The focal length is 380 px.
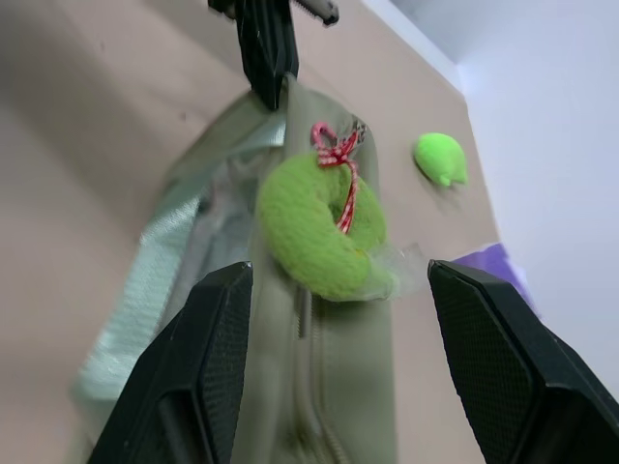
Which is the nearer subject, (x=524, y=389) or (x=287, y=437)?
(x=524, y=389)

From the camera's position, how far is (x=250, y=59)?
0.221 metres

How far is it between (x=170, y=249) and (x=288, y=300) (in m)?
0.109

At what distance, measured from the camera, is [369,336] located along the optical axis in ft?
0.455

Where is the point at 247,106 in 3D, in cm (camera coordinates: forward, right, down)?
(24.0, -3.6, -7.9)

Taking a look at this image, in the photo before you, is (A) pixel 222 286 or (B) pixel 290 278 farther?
(B) pixel 290 278

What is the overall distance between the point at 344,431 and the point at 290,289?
0.049 meters

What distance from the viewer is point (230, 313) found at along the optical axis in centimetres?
7.7

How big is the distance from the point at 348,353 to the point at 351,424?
2.3 centimetres

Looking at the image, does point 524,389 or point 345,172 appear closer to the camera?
point 524,389

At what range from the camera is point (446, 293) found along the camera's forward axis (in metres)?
0.090

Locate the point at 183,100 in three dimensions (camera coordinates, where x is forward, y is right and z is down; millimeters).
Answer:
(340, -109, -118)

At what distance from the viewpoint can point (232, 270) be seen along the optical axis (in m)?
0.092

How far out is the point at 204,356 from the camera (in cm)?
6.4

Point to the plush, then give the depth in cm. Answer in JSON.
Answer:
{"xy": [319, 226], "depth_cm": 13.0}

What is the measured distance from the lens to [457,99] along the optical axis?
0.834m

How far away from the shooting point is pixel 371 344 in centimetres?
13.8

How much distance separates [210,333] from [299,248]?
62 millimetres
